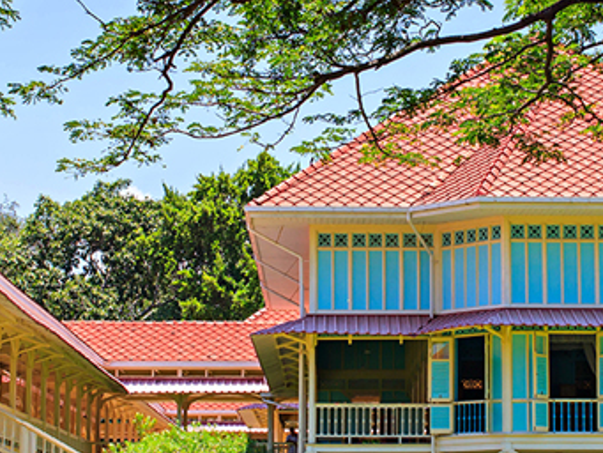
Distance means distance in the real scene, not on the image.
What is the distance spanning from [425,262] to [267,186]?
29.9 m

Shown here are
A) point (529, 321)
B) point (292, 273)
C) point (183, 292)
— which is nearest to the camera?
point (529, 321)

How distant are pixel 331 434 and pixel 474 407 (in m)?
3.30

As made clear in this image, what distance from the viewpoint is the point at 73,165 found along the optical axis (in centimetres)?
1640

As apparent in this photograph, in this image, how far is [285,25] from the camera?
49.2ft

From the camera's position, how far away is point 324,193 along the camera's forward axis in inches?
1256

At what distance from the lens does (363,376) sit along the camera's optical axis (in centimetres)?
3571

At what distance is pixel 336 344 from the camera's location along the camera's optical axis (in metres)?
35.5

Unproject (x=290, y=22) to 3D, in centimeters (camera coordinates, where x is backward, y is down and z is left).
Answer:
(-1489, -214, 11)

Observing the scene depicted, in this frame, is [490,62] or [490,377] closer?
[490,62]

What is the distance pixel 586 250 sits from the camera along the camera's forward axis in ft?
100

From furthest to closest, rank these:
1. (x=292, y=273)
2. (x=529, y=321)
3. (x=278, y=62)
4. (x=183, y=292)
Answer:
(x=183, y=292) > (x=292, y=273) > (x=529, y=321) > (x=278, y=62)

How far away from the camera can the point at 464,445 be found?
100 ft

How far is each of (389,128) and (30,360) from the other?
21.9m

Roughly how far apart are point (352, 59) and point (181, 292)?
50.9m

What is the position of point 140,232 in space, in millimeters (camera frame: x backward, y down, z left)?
(-69009, 302, 7790)

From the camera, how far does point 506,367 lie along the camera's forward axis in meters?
30.3

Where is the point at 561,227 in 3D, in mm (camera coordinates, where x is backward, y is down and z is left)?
(-30724, 19, -5657)

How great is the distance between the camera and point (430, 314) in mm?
31739

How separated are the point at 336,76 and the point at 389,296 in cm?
1754

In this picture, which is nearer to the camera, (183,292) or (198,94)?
(198,94)

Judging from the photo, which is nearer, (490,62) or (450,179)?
(490,62)

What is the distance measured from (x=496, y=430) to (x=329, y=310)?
181 inches
